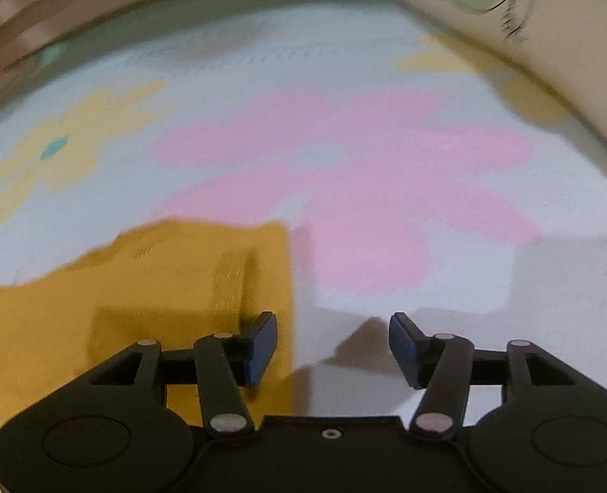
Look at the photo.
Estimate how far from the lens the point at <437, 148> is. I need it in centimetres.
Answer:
~23.7 cm.
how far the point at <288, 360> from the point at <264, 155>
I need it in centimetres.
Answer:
~16.0 cm.
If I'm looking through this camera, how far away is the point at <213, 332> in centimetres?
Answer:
~16.1 cm.
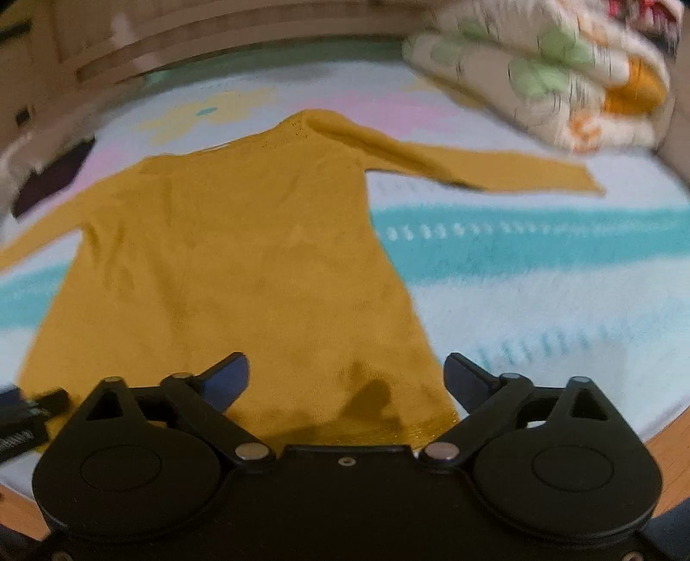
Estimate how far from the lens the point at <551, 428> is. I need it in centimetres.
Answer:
~5.6 cm.
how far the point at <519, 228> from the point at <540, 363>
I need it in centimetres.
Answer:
~15.5 cm.
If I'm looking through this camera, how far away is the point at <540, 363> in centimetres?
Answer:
~20.8 cm.
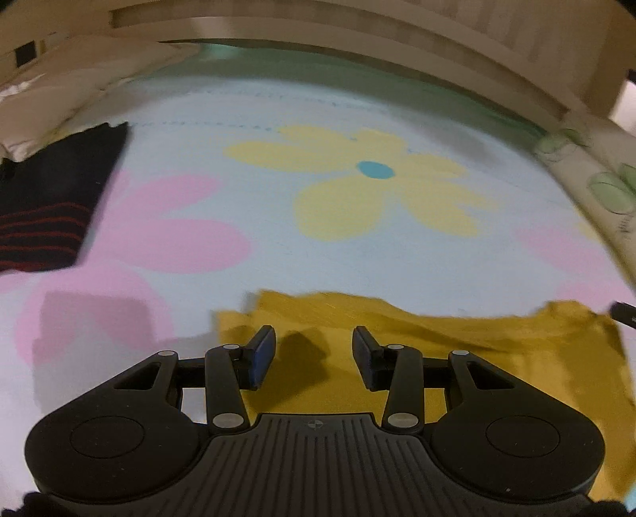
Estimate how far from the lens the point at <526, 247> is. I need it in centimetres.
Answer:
~30.2 cm.
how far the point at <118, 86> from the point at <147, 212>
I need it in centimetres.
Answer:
~46.3 cm.
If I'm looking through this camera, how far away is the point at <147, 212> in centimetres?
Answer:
~23.3 cm.
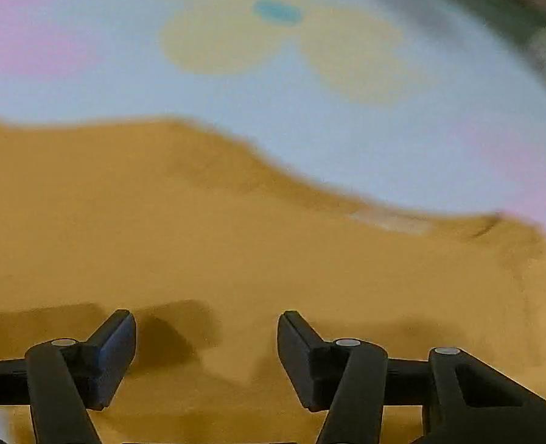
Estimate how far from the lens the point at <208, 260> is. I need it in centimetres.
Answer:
~20.5 cm.
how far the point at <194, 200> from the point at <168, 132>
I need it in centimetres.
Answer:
~4.6 cm.
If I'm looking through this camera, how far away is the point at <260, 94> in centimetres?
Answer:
~30.0 cm.
